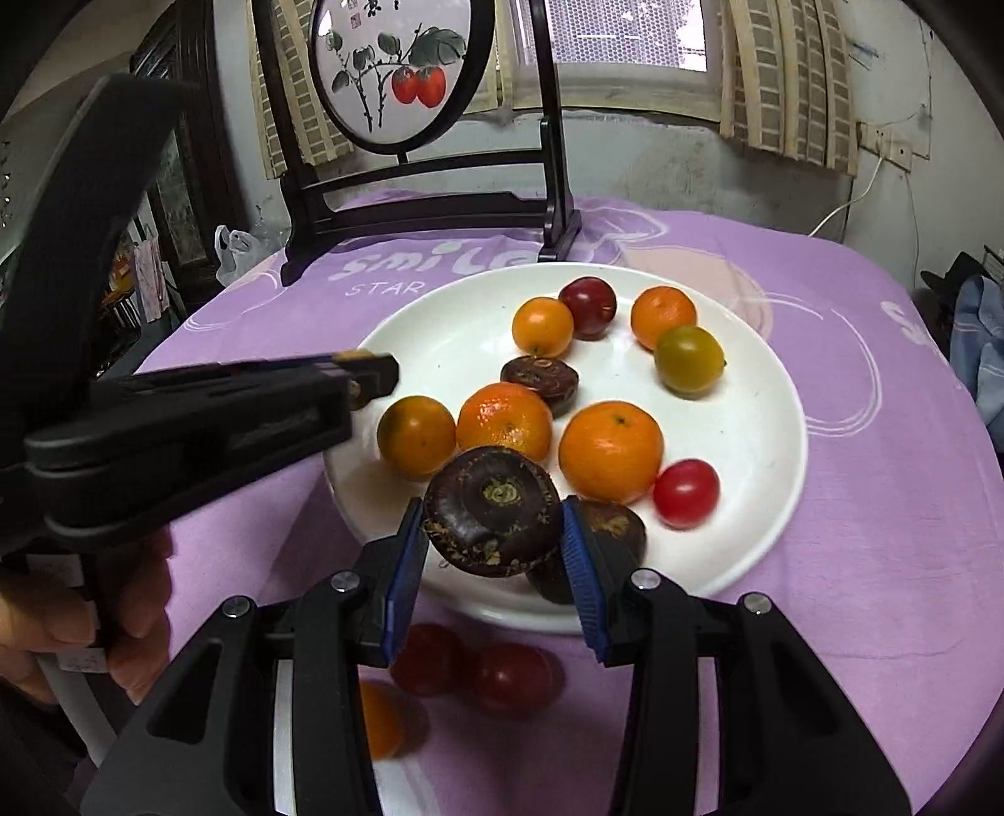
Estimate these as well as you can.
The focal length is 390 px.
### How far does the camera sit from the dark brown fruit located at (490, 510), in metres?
0.106 metres.

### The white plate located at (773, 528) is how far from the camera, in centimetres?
Estimated at 11.4 centimetres.

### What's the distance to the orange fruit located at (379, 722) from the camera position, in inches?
The camera is 3.7 inches from the orange fruit located at (379, 722).

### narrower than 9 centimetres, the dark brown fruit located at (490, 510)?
yes

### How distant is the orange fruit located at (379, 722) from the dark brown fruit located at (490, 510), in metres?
That's roughly 0.086 metres.

